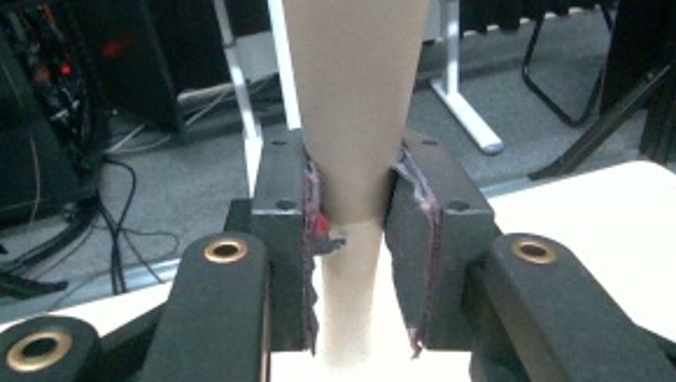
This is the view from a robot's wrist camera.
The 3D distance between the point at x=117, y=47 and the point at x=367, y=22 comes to one hundred eighty-one centimetres.
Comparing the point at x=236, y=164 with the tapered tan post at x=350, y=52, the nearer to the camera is the tapered tan post at x=350, y=52.
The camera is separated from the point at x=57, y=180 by one hundred forty-five centimetres.
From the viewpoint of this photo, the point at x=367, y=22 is seven centimetres away.
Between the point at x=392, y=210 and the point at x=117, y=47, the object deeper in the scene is the point at x=117, y=47.
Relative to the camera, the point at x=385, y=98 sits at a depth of eight centimetres.
